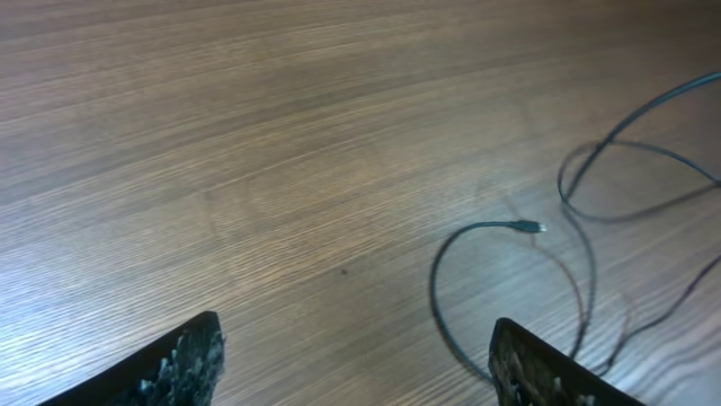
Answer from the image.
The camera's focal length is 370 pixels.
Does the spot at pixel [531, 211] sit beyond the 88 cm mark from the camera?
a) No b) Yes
a) No
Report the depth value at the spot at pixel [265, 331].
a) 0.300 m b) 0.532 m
a) 0.300 m
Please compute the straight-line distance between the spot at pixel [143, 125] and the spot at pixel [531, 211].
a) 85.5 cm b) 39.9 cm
b) 39.9 cm
